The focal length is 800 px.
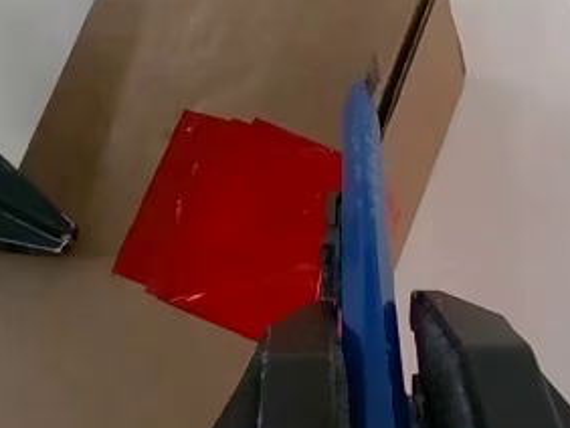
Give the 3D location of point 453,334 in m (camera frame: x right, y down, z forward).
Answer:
(0.016, 0.012, 0.076)

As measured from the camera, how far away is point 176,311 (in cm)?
16.8

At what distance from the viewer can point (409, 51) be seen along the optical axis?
6.69 inches

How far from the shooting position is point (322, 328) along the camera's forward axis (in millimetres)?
83

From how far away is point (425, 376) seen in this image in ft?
0.258

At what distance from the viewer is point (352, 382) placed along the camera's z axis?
78mm

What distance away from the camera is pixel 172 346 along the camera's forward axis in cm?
16.6

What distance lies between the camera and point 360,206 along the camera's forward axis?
3.96 inches

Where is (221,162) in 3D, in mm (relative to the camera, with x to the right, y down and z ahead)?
(-13, -11, 175)

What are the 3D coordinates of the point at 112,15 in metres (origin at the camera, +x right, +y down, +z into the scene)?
(-0.042, -0.048, 0.200)

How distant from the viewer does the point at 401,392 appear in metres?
0.078

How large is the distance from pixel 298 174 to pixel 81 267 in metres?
0.054

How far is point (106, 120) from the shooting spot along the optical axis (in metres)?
0.192
